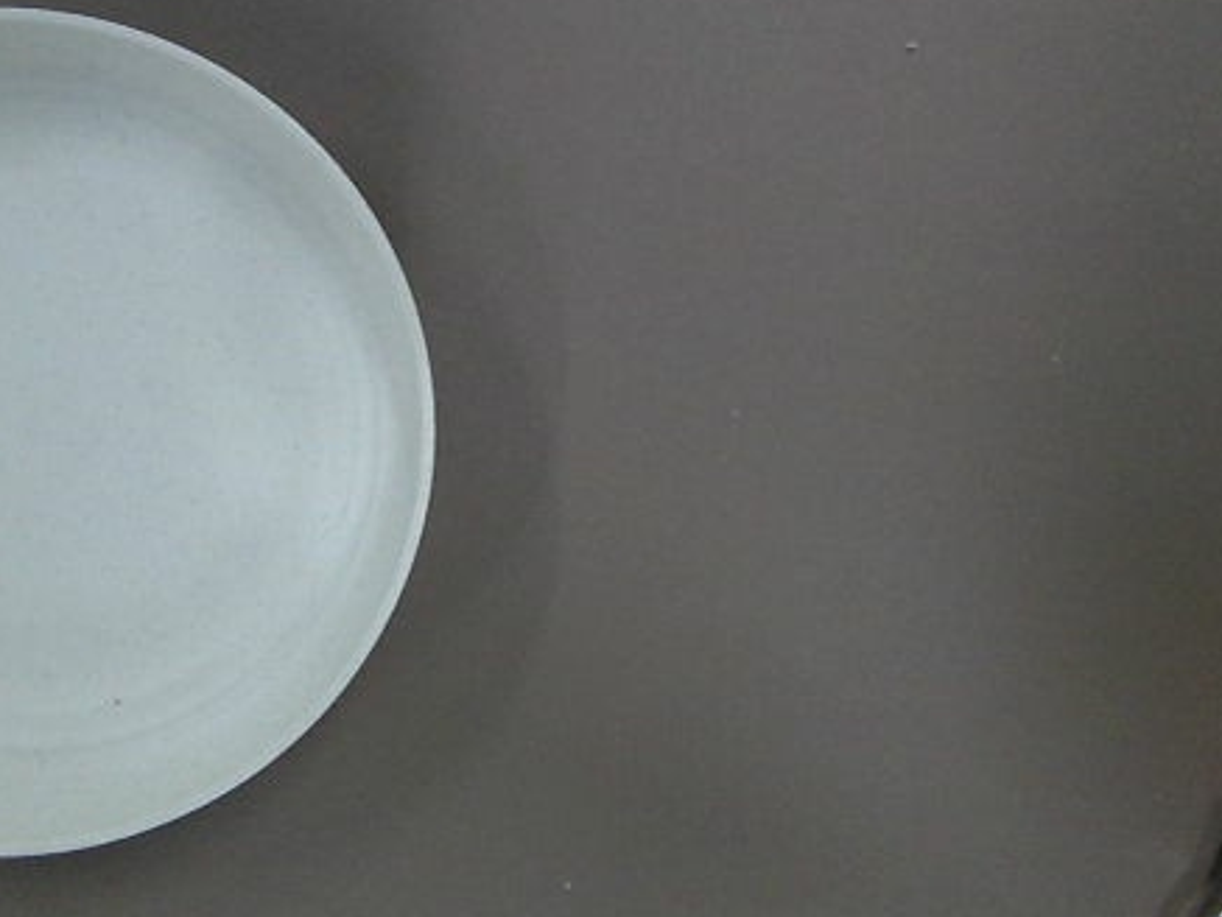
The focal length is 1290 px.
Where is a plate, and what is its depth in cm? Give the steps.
Pixel: (40, 431)
Endpoints: (55, 15), (55, 854)
Span in the image = 854 - 15 = 839 px
True span ≈ 19.7 cm
Distance from the camera = focal length · true span / span in the image = 1290 · 19.7 / 839 = 30.3 cm
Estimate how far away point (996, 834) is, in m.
0.35
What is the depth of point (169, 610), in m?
0.33
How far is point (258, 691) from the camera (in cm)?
32.1
